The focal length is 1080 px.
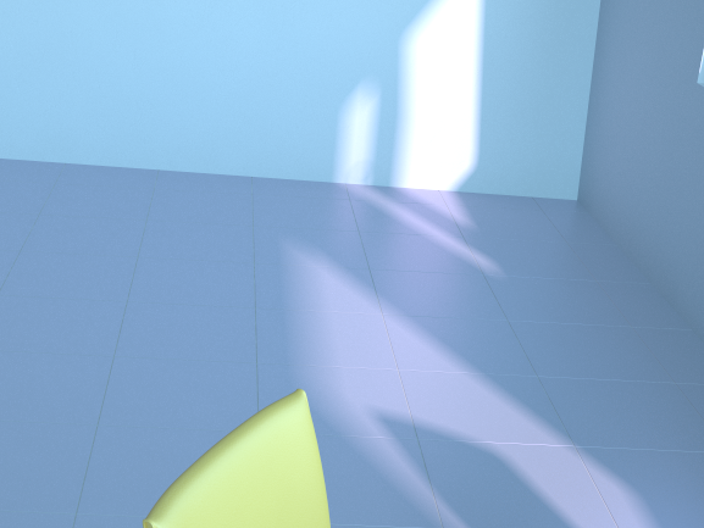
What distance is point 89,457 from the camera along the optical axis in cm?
247

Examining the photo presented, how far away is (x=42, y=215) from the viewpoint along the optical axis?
3.84m

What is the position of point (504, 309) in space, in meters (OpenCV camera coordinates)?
(0.48, 0.14, 3.47)

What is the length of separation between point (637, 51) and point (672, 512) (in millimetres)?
1982

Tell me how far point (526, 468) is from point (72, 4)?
2.63m

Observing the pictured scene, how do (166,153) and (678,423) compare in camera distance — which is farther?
(166,153)

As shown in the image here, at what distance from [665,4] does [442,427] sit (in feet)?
5.98

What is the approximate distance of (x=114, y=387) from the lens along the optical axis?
2.77 m

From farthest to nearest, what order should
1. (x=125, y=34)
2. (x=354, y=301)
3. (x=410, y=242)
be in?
(x=125, y=34) → (x=410, y=242) → (x=354, y=301)

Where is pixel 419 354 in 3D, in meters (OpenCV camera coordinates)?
(0.19, 0.25, 3.12)

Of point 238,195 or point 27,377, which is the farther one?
point 238,195

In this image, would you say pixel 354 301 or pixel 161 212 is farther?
pixel 161 212

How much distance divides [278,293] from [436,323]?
1.64 feet

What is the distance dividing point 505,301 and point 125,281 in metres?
1.21

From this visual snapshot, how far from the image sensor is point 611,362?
319cm

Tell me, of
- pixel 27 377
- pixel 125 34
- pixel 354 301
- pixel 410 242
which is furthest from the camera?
pixel 125 34

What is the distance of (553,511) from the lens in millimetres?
2475

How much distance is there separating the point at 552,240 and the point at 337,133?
38.3 inches

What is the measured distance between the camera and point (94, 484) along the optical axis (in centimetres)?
237

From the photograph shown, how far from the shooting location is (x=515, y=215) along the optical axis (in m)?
4.32

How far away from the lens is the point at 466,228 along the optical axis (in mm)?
4123

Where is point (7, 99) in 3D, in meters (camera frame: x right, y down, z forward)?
(-1.41, -0.67, 4.30)

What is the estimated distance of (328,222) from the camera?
4.05 metres
